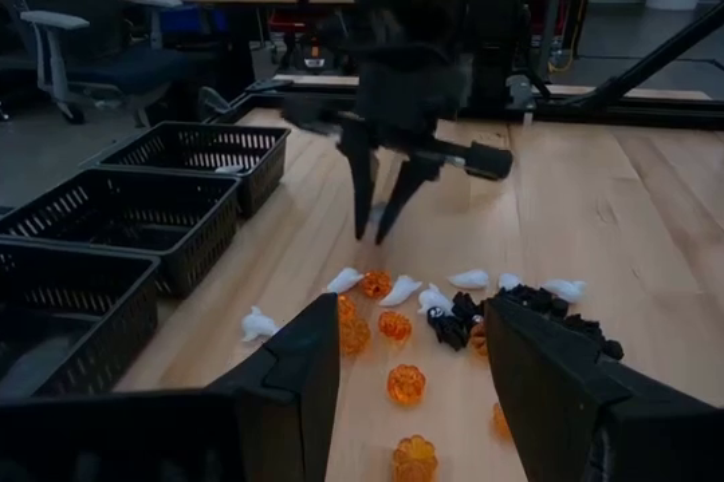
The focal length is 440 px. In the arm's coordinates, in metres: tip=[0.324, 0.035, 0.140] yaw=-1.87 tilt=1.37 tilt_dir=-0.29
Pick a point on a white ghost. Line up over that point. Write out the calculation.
White ghost: pixel (259, 326)
Where the gripper would land: below the image
Offset right in the image ~ -0.102 m
Offset up in the image ~ 0.134 m
Image right, in the arm's axes = (cos(yaw), sin(yaw)) = (cos(-1.87), sin(-1.87)) = (-0.295, -0.956)
Image up, in the arm's axes = (-sin(yaw), cos(yaw)) = (0.956, -0.295)
Move = offset right * image right + offset up * image up = -0.102 * (-0.295, -0.956) + 0.134 * (0.956, -0.295) = (0.158, 0.058) m
Target = tip + move = (0.324, 0.035) + (0.158, 0.058) = (0.482, 0.093) m
Distance to move = sqrt(0.158**2 + 0.058**2) = 0.168 m
Lined up already (within 0.02 m)? 0.168 >= 0.02, so no
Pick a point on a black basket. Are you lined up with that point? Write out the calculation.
Black basket: pixel (160, 214)
Where the gripper would land: below the image
Offset right in the image ~ -0.230 m
Offset up in the image ~ 0.271 m
Image right, in the arm's axes = (cos(yaw), sin(yaw)) = (cos(-1.87), sin(-1.87)) = (-0.295, -0.956)
Image up, in the arm's axes = (-sin(yaw), cos(yaw)) = (0.956, -0.295)
Move = offset right * image right + offset up * image up = -0.230 * (-0.295, -0.956) + 0.271 * (0.956, -0.295) = (0.327, 0.140) m
Target = tip + move = (0.324, 0.035) + (0.327, 0.140) = (0.651, 0.175) m
Distance to move = sqrt(0.327**2 + 0.140**2) = 0.356 m
Lined up (within 0.02 m)? 0.356 >= 0.02, so no
